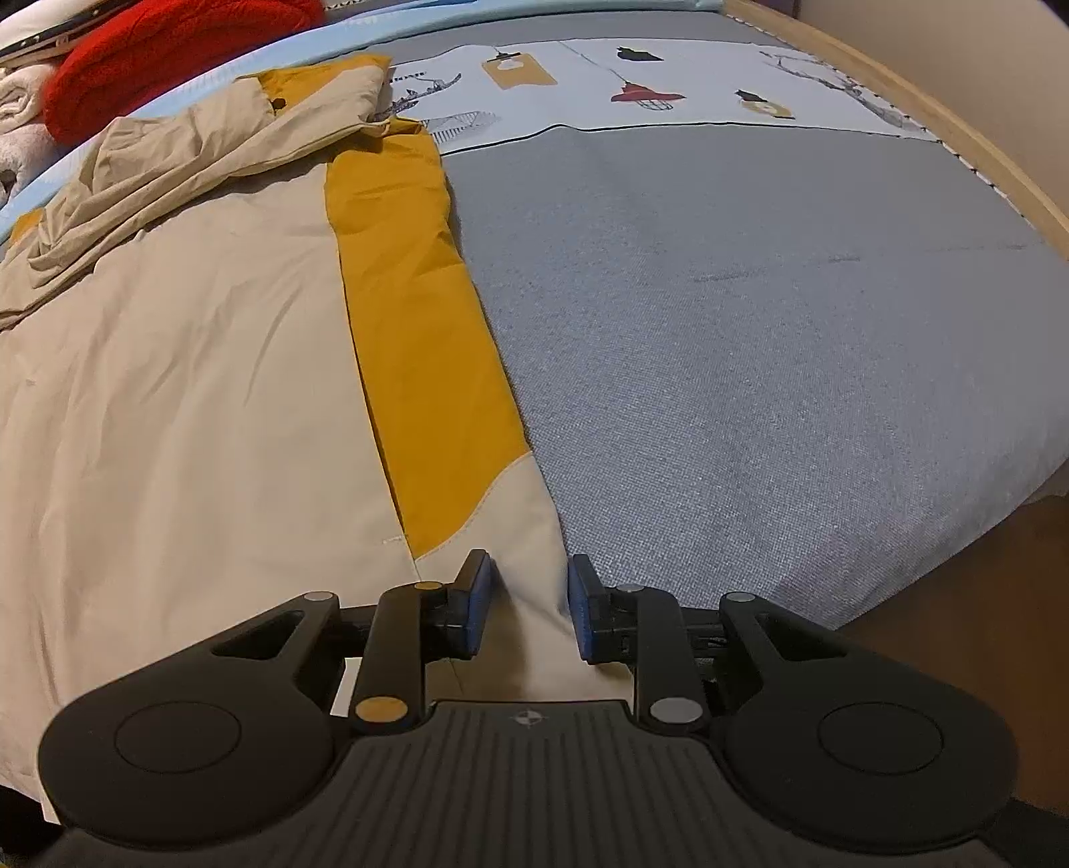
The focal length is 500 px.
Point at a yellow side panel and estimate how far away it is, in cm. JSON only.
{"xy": [427, 348], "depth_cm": 20.4}
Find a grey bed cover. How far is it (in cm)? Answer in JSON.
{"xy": [768, 333], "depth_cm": 22.5}
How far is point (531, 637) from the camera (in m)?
0.133
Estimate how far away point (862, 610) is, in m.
0.158
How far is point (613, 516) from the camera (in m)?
0.179
